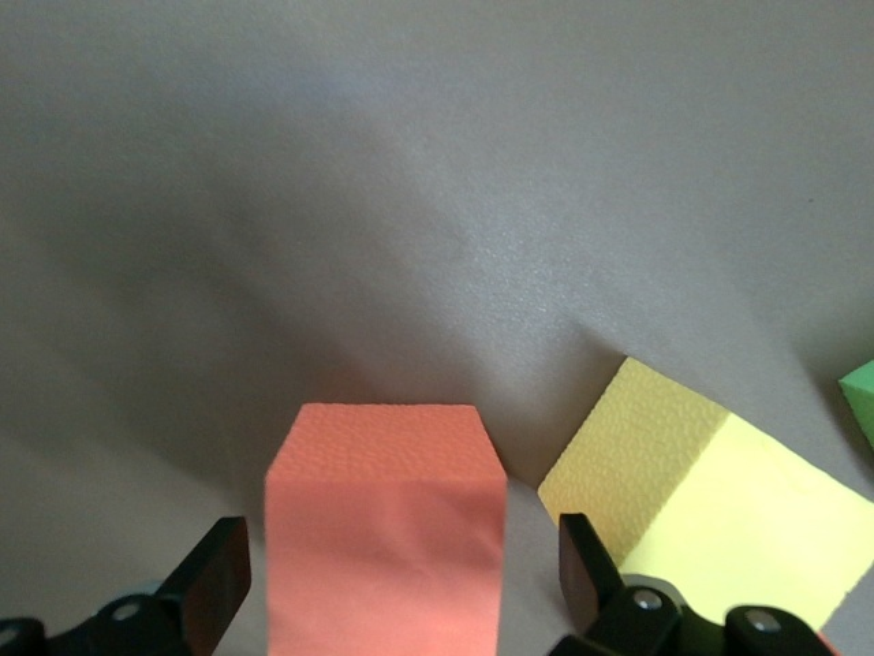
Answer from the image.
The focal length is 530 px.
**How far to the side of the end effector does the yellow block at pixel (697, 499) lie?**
right: 7.5cm

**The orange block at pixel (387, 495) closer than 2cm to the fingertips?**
no

